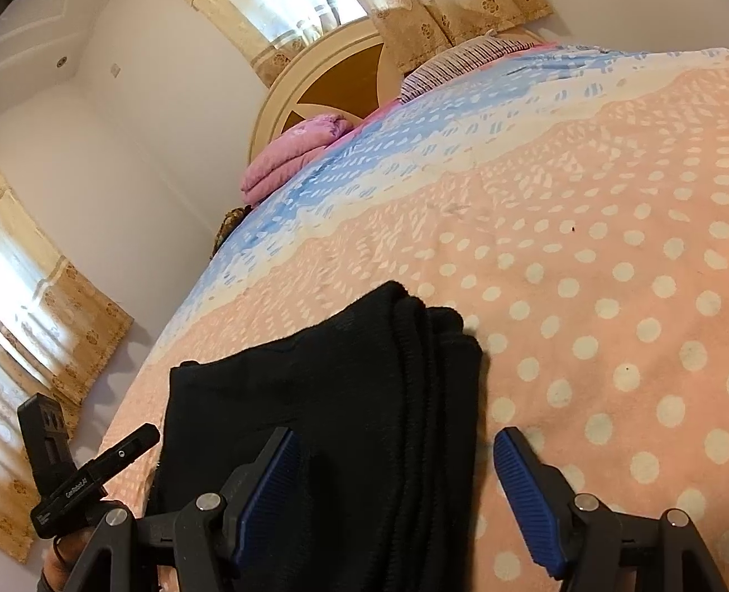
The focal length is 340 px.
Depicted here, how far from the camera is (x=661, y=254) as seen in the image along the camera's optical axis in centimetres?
8.9

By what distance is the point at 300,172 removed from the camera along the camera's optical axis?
4.588 feet

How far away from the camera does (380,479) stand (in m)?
0.102

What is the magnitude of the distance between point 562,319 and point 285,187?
1422 millimetres

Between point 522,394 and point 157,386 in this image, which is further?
point 157,386

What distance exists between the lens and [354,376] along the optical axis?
13.3 cm

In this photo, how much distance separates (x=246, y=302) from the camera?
492mm

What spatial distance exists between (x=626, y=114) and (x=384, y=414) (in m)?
0.296

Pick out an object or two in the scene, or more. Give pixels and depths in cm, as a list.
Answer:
- bedspread (670, 292): 7.9 cm
- pants (364, 432): 11.7 cm

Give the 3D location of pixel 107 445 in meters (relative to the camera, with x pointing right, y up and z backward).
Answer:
(-0.678, -0.348, -0.638)

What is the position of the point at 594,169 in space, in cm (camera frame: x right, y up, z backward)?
(13.2, 8.0, -16.0)

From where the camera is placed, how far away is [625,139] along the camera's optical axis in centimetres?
16.3

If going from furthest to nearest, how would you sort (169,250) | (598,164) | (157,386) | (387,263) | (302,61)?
(169,250) > (302,61) > (157,386) > (387,263) > (598,164)

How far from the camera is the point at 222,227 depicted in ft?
6.476

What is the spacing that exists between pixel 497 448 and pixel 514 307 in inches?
2.36

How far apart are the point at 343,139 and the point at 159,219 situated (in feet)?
5.037

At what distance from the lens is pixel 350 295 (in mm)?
245

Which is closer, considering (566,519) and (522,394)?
(566,519)
